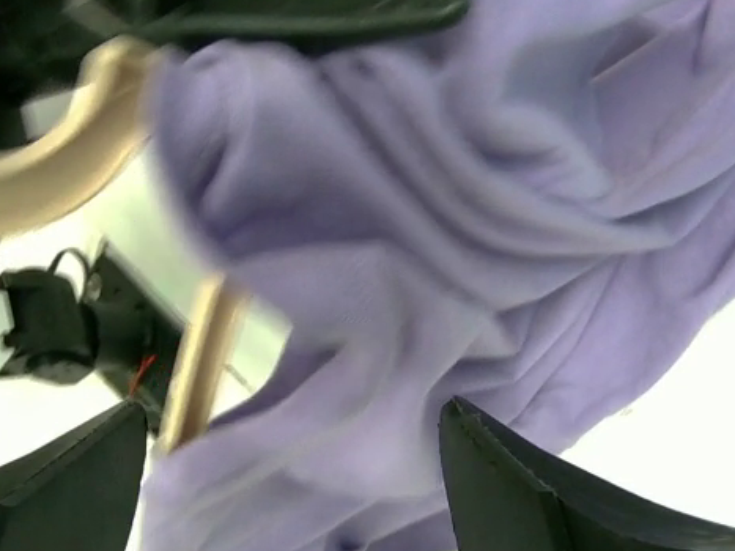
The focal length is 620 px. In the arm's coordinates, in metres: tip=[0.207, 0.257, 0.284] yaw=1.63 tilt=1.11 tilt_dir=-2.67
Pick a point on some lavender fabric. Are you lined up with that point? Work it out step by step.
Lavender fabric: pixel (501, 211)
Going straight down, the gripper lands at: (573, 391)
Offset right in the picture ≈ 0.028 m (measured in the arm's xy plane; from this camera angle, the point appears left of the landing spot)
Offset up in the picture ≈ 0.056 m
Picture right, in the arm's axes = (cos(yaw), sin(yaw)) = (cos(1.63), sin(1.63)) = (-0.059, 0.998)
Picture up, in the arm's axes = (-sin(yaw), cos(yaw)) = (-0.998, -0.059)
Move = offset right × picture right + offset up × picture up = 0.028 × (-0.059, 0.998) + 0.056 × (-0.998, -0.059) = (-0.058, 0.025) m
Goal = tip + move = (0.207, 0.257) + (-0.058, 0.025) = (0.149, 0.282) m
Distance to move = √((-0.058)² + 0.025²) = 0.063 m
Lined up (within 0.02 m)? 0.063 ≥ 0.02, so no
